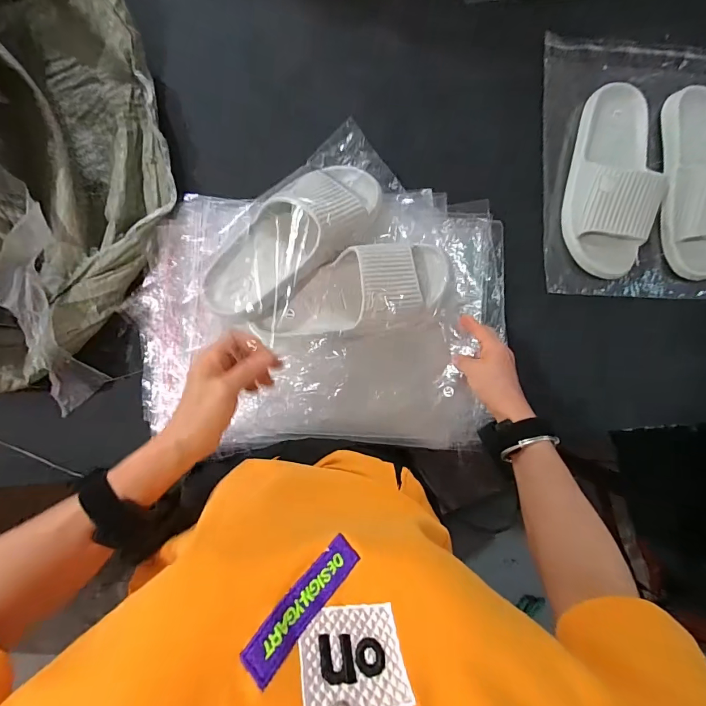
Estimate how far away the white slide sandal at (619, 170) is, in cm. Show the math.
Opposite edges: (637, 88), (596, 277)
Actual size ≈ 27.3 cm
Apparent size = √((637 - 596)² + (277 - 88)²) = 193 px
Focal length ≈ 400 px
Distance = focal length · actual size / apparent size = 400 · 27.3 / 193 = 56.6 cm
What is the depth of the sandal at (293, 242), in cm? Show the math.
Opposite edges: (212, 311), (371, 174)
Actual size ≈ 25.4 cm
Apparent size = √((371 - 212)² + (311 - 174)²) = 210 px
Distance = focal length · actual size / apparent size = 400 · 25.4 / 210 = 48.4 cm
